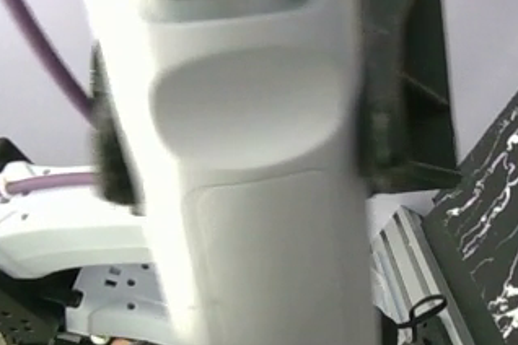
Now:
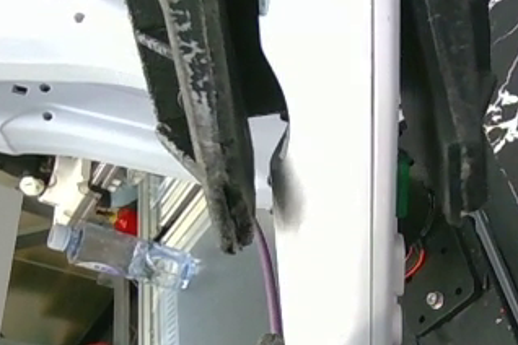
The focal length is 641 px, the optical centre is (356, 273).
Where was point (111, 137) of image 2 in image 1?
[176, 340]
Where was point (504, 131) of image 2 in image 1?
[510, 318]
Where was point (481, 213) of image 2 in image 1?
out of view
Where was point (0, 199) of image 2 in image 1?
out of view
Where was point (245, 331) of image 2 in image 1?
out of view
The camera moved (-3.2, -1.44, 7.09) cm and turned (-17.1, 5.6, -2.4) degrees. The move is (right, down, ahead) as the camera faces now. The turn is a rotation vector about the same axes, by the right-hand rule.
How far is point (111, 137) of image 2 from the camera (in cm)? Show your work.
Same point in image 1: (176, 340)
Lens distortion: small
With the camera's turn undone = (176, 340) rotated by (17.1, -5.6, 2.4) degrees = (104, 136)
Disparity in x = 104 − 111 = -7 px, too small to triangulate
Estimated depth ≈ 41.5 cm
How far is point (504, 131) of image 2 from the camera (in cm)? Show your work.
Same point in image 1: (510, 318)
Lens distortion: small
With the camera's turn undone = (510, 318) rotated by (17.1, -5.6, 2.4) degrees = (449, 130)
Disparity in x = 449 − 504 = -55 px
Pixels from centre = 449 − 356 = 93 px
Depth = (focal length × move right − pixels from centre × move ahead) ÷ disparity = (641 × (-3.2) − 93 × 7.09) ÷ (-55) = (-2051.2 − 659.37) ÷ (-55) = -2710.57 ÷ (-55) = 49.3 cm
